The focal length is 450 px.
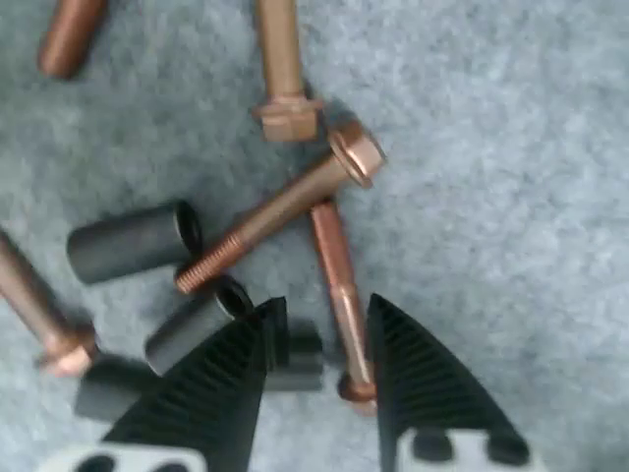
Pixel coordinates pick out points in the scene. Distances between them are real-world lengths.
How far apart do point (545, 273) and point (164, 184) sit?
121 millimetres

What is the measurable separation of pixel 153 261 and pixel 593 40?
123 millimetres

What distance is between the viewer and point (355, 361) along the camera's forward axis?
14.2cm

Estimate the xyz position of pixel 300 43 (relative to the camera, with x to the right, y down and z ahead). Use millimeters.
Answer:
(-1, -43, 101)

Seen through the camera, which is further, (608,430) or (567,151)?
(608,430)

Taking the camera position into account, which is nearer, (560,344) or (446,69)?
(446,69)

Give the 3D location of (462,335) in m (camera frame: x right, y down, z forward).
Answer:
(0.054, 0.035, 0.156)

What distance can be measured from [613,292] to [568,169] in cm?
5.5

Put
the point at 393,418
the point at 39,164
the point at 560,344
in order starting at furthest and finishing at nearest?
the point at 560,344 > the point at 39,164 > the point at 393,418

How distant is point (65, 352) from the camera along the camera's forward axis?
0.141m

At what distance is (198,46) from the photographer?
0.102 m

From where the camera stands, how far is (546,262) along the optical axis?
0.142m

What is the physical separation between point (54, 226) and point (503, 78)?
0.407ft

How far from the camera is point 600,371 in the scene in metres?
0.172

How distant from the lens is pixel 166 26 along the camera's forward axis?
0.099m

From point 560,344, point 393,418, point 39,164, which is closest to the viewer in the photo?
point 393,418

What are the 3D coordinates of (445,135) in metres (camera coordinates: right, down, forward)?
(0.036, -0.026, 0.116)

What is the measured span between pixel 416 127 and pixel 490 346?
0.089 metres

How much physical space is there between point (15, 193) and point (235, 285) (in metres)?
0.064

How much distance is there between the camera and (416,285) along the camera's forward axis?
143mm

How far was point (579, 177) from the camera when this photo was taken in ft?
0.414

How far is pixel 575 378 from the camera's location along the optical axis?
0.173 metres

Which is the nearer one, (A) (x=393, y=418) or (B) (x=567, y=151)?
(A) (x=393, y=418)
